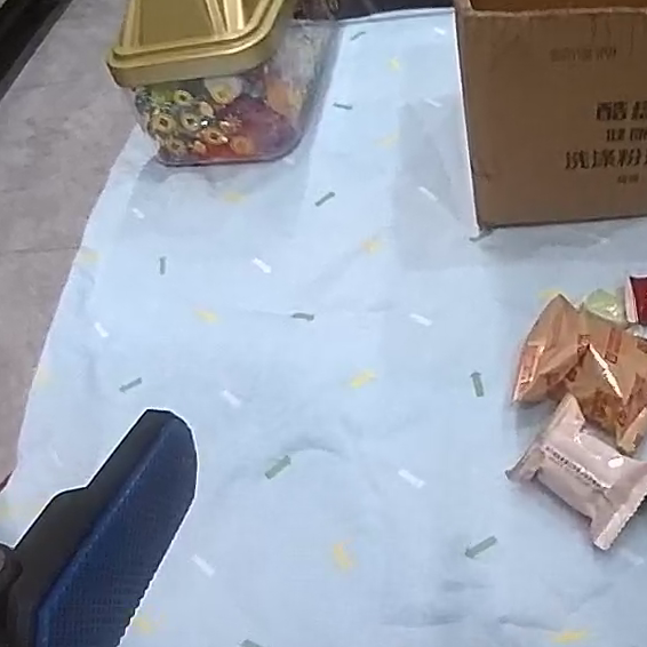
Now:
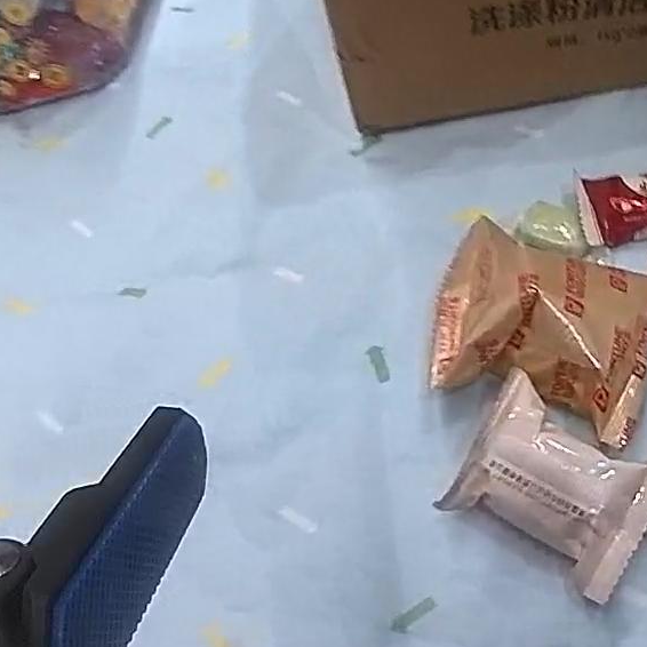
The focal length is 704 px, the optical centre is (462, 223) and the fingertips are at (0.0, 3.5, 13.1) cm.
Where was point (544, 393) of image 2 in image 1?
[585, 413]
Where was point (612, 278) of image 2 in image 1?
[639, 344]
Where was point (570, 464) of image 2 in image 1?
[597, 455]
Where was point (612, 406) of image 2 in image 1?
[628, 425]
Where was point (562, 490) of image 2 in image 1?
[589, 470]
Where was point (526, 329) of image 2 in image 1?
[578, 369]
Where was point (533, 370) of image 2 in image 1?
[580, 397]
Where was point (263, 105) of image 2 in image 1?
[408, 195]
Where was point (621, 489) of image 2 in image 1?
[627, 476]
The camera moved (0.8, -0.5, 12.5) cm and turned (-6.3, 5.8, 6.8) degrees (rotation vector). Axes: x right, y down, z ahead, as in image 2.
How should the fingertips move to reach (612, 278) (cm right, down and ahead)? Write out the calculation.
Match in image 1: (639, 344)
Lens distortion: too large to triangulate
Depth ≈ 23.0 cm
Right of the camera = (x − centre x) × depth / focal length = (612 − 462) × 23.0 / 704 = 4.9 cm
Down from the camera = (y − centre y) × depth / focal length = (278 − 223) × 23.0 / 704 = 1.8 cm
From the fingertips = (right, down, depth) − fingertips = (4.9, 1.8, 23.0) − (0.0, 3.5, 13.1) = (4.9, -1.7, 9.9) cm
Between the fingers? no
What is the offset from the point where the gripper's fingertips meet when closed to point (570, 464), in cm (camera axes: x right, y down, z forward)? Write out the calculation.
Match in image 1: (597, 455)
Lens distortion: significant, but it mostly cancels in the depth
Corrected for the turn = (597, 455) rotated by (6.3, -5.8, -6.8) degrees = (542, 357)
Parallax in y = 357 − 464 = -107 px
Pixels from centre = 357 − 223 = 134 px
Depth = (focal length × move down − pixels from centre × move ahead) / parallax = (704 × (-0.5) − 134 × 12.5) / (-107) = (-352 − 1675) / (-107) = -2027 / (-107) = 18.9 cm
Right of the camera ≈ 3.1 cm
Down from the camera ≈ 6.8 cm
From the fingertips = (right, down, depth) − fingertips = (3.1, 6.8, 18.9) − (0.0, 3.5, 13.1) = (3.1, 3.3, 5.8) cm
Between the fingers? no
